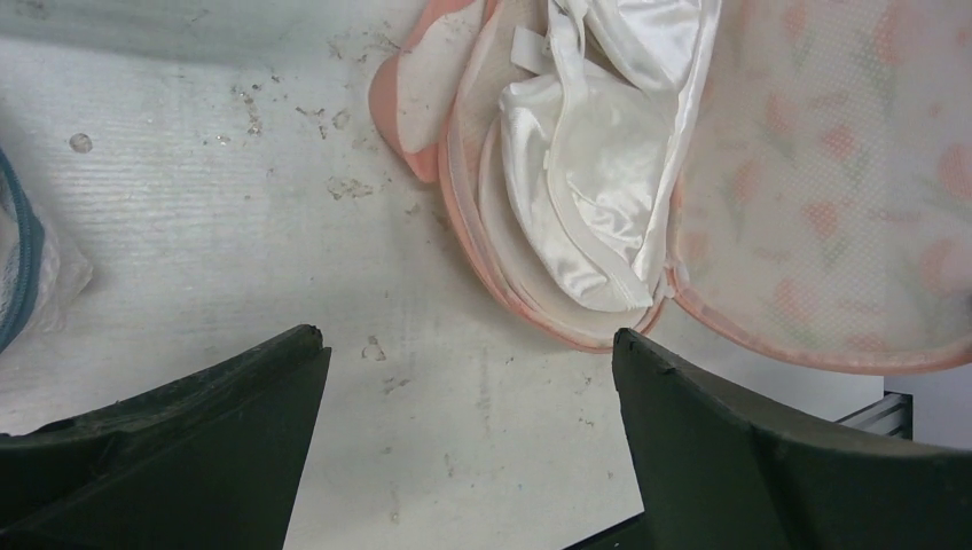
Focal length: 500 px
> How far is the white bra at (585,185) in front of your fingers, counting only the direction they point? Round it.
5 in
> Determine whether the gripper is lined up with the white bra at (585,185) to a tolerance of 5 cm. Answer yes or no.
no
